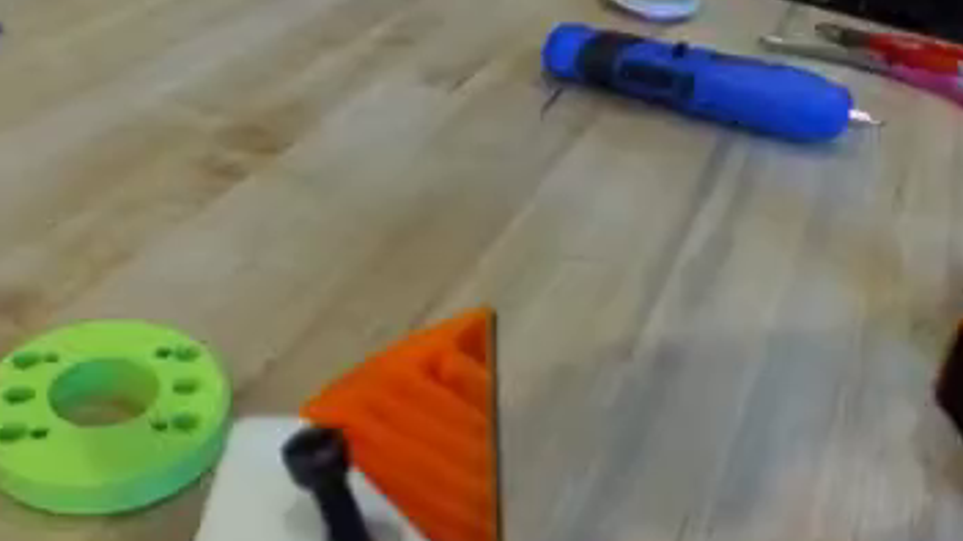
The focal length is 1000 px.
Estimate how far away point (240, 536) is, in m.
0.158
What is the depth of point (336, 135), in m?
0.587
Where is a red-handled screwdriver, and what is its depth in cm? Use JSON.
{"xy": [936, 53], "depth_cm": 80.4}
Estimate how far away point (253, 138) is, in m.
0.571
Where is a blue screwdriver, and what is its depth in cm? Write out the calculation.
Pixel: (700, 81)
Edge pixels: (541, 49), (852, 118)
Size in pixels = sqrt((852 - 541)**2 + (118 - 49)**2) = 319 px
True size ~ 20.8 cm
Distance from the camera = focal length * true size / size in pixels = 1000 * 20.8 / 319 = 65.2 cm
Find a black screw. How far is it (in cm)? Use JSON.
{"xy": [330, 498], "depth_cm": 15.4}
